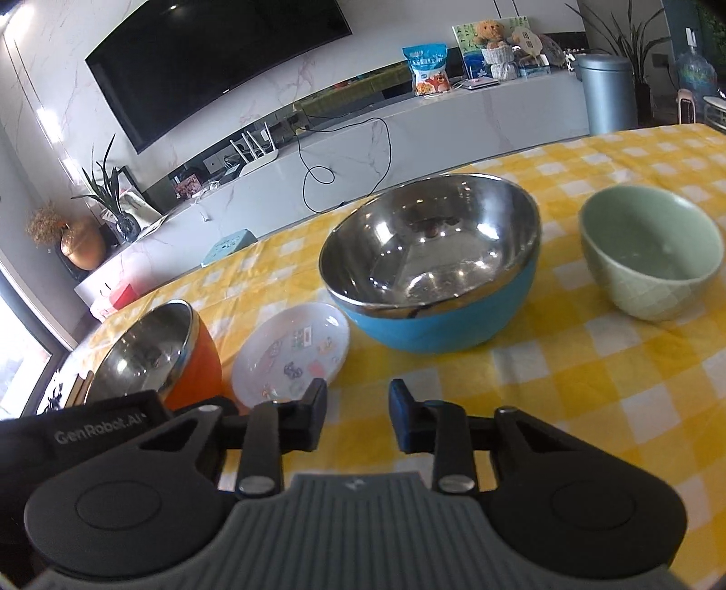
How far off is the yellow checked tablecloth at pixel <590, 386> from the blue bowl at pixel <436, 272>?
The distance is about 113 mm.
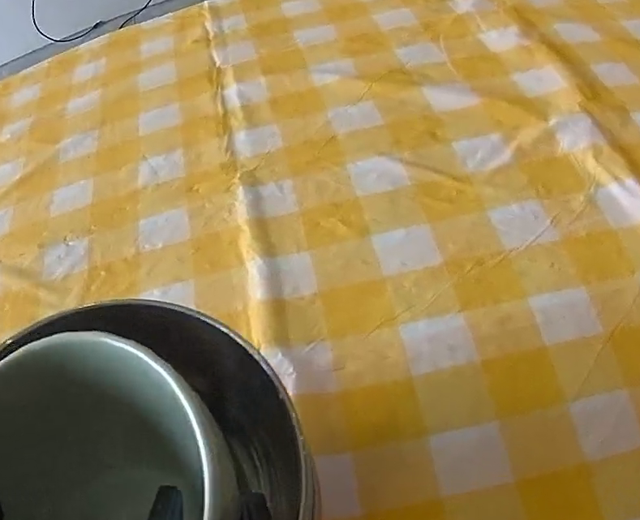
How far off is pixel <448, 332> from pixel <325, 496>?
The distance is about 91 mm.
